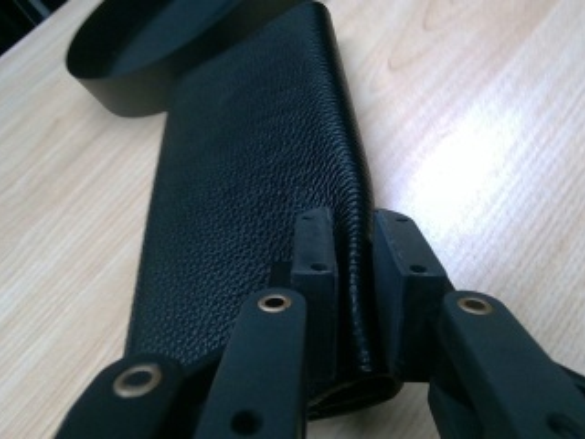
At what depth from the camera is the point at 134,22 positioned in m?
0.325

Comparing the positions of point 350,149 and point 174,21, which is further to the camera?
point 174,21

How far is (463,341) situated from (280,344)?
29 millimetres

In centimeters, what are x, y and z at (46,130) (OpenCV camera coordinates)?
(-18.1, -6.6, 30.2)

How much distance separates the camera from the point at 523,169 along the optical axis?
13.1cm

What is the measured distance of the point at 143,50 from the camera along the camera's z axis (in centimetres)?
31.0

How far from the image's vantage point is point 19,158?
29.5 cm

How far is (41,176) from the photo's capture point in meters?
0.267

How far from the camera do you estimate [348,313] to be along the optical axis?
0.302ft

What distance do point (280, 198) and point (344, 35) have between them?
12.7 centimetres

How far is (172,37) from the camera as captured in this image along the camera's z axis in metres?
0.303

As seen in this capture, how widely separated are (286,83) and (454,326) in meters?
0.143

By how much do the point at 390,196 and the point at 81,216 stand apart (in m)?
0.171

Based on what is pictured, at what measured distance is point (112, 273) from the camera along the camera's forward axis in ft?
0.617

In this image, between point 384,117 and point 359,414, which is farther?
point 384,117

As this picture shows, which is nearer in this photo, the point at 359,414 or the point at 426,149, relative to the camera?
the point at 359,414

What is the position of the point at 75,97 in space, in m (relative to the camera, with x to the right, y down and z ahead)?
(-0.166, -0.094, 0.313)

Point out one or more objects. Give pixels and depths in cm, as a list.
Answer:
- black wallet (255, 174): 15.2 cm
- tray (136, 74): 22.6 cm
